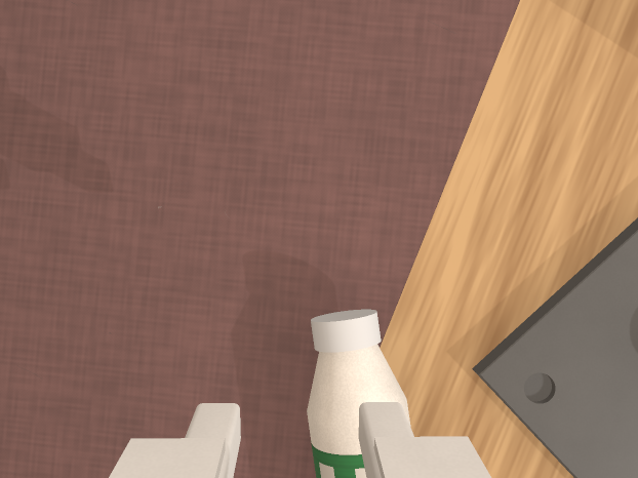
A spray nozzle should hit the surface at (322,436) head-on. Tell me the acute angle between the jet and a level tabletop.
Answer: Around 43 deg
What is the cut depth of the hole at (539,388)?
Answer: Around 0.004 meters
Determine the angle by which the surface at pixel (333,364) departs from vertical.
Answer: Around 54 deg
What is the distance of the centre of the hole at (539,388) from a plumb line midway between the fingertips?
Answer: Around 0.107 meters
